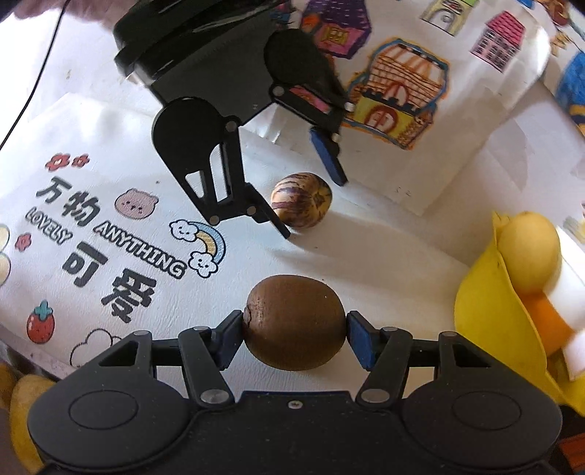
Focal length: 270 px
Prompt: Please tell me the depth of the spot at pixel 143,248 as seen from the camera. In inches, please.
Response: 7.2

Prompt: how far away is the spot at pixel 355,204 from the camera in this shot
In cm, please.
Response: 29.5

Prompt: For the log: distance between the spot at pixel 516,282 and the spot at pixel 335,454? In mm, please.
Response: 184

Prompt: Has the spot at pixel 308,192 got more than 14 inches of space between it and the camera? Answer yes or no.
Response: no

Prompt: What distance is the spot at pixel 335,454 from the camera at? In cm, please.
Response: 3.9

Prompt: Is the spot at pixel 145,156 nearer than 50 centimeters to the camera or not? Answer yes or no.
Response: yes

